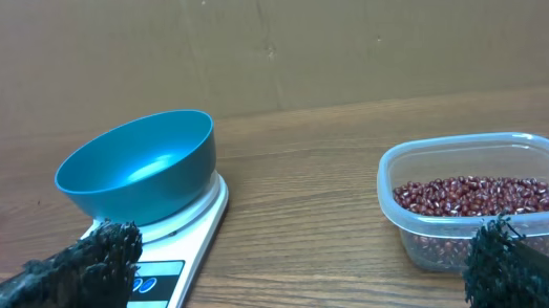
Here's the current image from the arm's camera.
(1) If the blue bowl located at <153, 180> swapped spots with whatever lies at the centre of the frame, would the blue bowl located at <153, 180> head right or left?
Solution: Right.
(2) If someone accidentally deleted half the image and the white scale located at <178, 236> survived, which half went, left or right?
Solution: Right.
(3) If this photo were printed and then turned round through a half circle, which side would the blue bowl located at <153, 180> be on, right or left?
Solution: Right.
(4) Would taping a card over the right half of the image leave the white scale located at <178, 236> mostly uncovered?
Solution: Yes.
